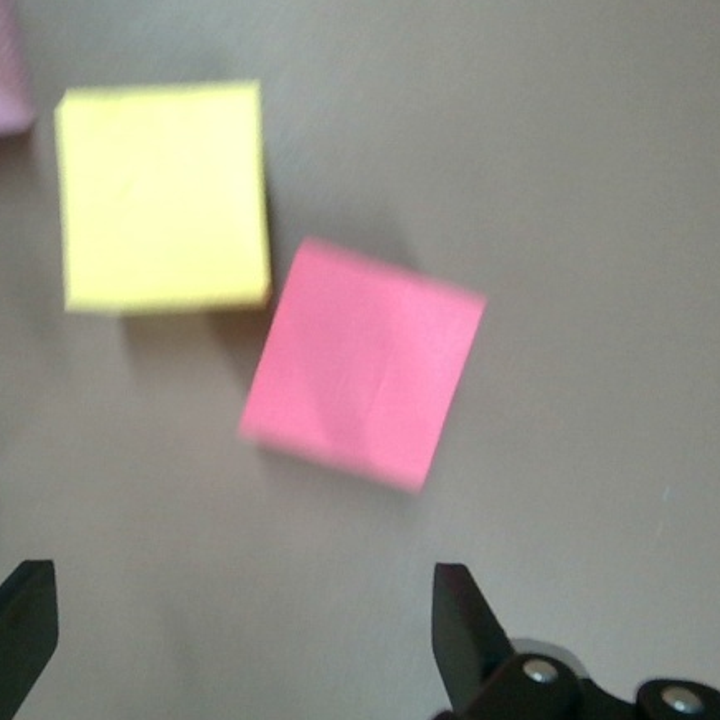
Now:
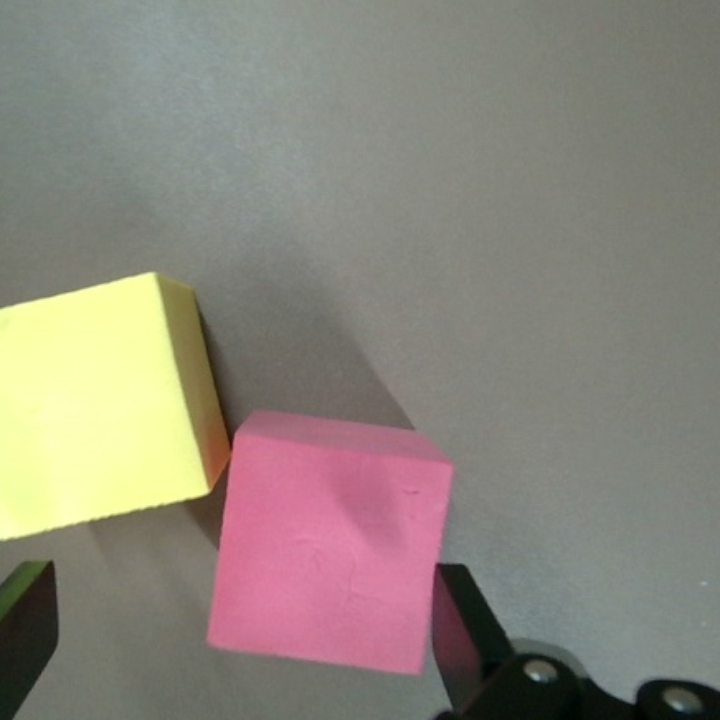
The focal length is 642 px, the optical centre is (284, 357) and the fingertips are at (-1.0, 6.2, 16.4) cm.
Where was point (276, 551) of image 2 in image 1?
[315, 358]
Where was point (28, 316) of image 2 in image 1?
[134, 109]
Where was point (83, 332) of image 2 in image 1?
[182, 130]
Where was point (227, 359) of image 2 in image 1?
[282, 221]
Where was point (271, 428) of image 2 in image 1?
[327, 253]
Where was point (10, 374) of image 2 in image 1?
[110, 156]
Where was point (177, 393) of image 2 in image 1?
[257, 198]
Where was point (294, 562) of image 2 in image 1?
[330, 369]
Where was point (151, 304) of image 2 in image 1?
[248, 114]
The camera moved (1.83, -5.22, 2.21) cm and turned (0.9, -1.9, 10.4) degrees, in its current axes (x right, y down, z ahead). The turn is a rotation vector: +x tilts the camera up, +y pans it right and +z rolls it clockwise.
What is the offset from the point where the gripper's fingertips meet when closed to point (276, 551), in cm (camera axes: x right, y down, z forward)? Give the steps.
In image 1: (315, 358)
Lens distortion: small
With the camera's turn undone = (315, 358) rotated by (-0.9, 1.9, -10.4) degrees = (337, 360)
Disparity in y = 360 - 551 = -191 px
Pixels from centre = 360 - 357 = 3 px
Depth = (focal length * move down - pixels from centre * move ahead) / disparity = (642 * (-5.22) - 3 * 2.21) / (-191) = (-3351.24 - 6.63) / (-191) = -3357.87 / (-191) = 17.6 cm
Right of the camera = (x - centre x) * depth / focal length = (276 - 284) * 17.6 / 642 = -0.2 cm
Down from the camera = (y - centre y) * depth / focal length = (551 - 357) * 17.6 / 642 = 5.3 cm
Offset = (right, down, depth) - fingertips = (-0.2, 5.3, 17.6) - (-1.0, 6.2, 16.4) = (0.8, -0.9, 1.2) cm
Between the fingers? maybe
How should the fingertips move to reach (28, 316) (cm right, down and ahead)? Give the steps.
In image 1: (134, 109)
Lens distortion: small
With the camera's turn undone = (134, 109) rotated by (-0.9, 1.9, -10.4) degrees = (116, 151)
Disparity in y = 151 - 316 = -165 px
Pixels from centre = 151 - 357 = -206 px
Depth = (focal length * move down - pixels from centre * move ahead) / disparity = (642 * (-5.22) - (-206) * 2.21) / (-165) = (-3351.24 - (-455.26)) / (-165) = -2895.98 / (-165) = 17.6 cm
Right of the camera = (x - centre x) * depth / focal length = (28 - 284) * 17.6 / 642 = -7.0 cm
Down from the camera = (y - centre y) * depth / focal length = (316 - 357) * 17.6 / 642 = -1.1 cm
Offset = (right, down, depth) - fingertips = (-7.0, -1.1, 17.6) - (-1.0, 6.2, 16.4) = (-6.0, -7.3, 1.2) cm
Between the fingers? no
